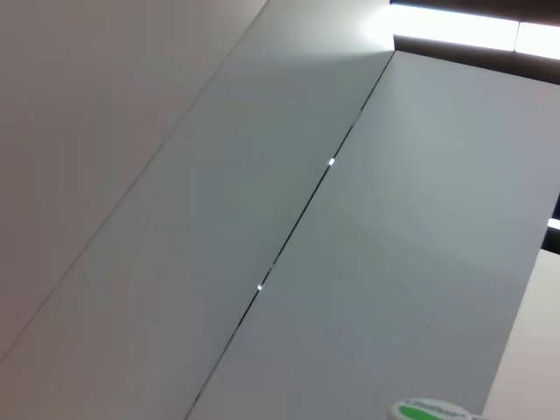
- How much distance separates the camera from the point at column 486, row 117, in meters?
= 1.028
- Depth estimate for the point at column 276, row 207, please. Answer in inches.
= 36.1
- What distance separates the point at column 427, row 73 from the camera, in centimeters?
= 111.7
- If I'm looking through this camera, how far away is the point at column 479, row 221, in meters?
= 0.928
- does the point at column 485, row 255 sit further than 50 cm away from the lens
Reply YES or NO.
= YES.
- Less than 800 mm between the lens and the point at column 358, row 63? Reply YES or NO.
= NO.
